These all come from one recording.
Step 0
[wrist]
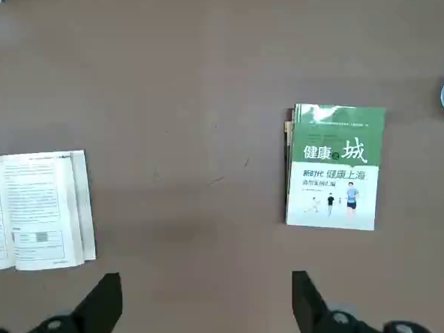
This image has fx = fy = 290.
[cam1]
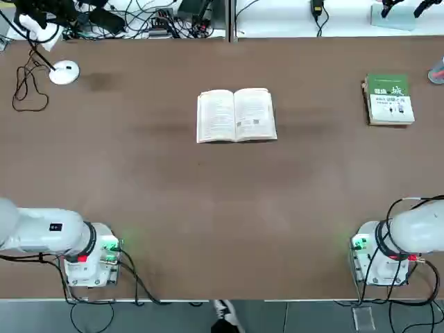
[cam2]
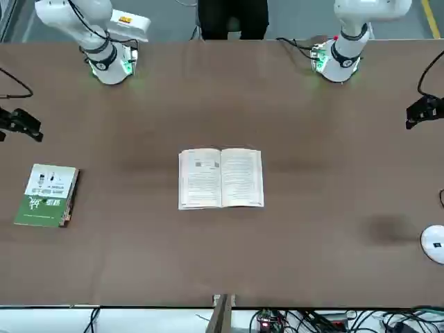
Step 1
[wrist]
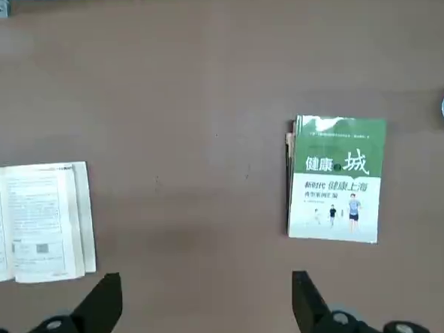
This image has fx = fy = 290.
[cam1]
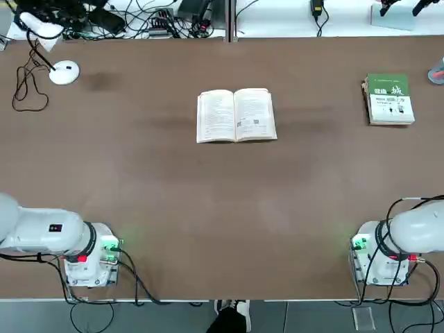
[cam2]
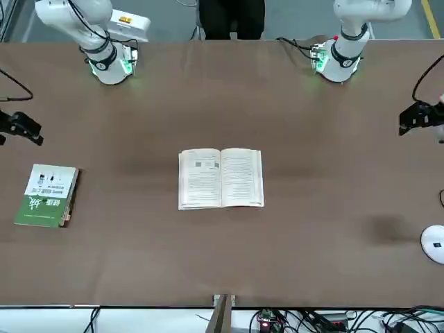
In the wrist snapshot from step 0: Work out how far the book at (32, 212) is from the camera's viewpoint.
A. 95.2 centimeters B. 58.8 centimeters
B

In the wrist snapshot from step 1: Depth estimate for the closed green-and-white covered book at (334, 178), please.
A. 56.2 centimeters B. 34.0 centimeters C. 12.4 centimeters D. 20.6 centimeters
A

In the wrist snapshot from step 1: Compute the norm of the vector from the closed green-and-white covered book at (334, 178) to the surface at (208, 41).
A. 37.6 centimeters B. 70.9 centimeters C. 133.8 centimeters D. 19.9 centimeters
A

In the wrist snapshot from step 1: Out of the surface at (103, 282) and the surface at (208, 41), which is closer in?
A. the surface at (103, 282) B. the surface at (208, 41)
A

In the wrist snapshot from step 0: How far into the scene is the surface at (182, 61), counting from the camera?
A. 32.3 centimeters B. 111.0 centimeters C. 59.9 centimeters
C

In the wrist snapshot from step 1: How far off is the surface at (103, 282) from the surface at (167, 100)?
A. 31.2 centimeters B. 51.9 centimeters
B

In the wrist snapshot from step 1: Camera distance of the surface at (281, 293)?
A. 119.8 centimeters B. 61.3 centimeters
B

